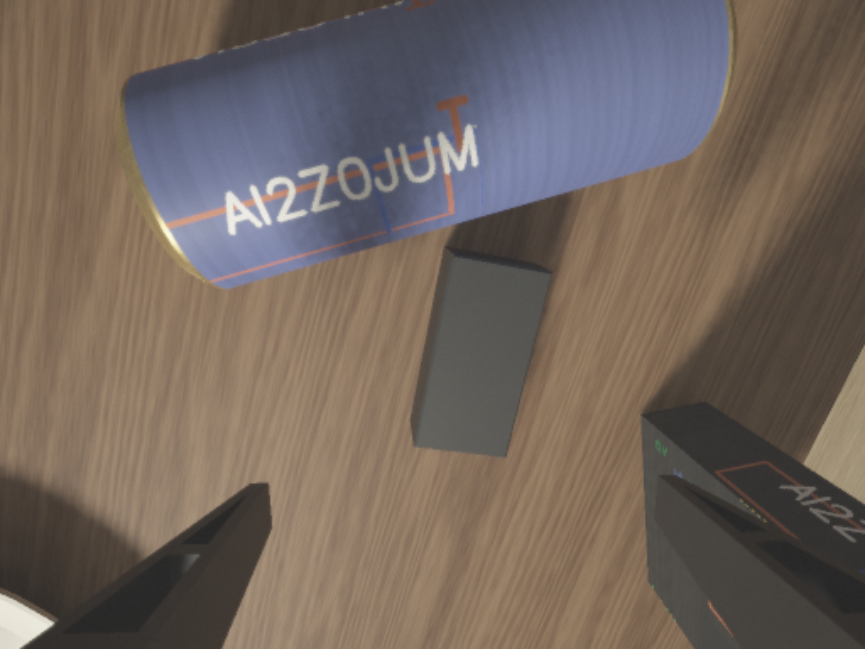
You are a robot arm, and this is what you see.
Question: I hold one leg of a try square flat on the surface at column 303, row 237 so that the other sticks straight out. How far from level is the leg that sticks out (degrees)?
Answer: 46

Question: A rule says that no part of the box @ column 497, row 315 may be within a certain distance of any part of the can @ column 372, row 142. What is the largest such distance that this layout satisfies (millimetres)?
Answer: 9

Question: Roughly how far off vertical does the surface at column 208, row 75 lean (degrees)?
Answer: 46

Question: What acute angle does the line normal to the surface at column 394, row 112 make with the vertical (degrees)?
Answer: 3

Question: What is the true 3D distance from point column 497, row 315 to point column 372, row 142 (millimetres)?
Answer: 66

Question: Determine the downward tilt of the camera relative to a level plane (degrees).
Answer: 74

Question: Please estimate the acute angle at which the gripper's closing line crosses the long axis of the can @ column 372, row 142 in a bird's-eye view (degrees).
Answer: 15

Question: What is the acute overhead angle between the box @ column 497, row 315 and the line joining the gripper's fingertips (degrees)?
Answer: 79

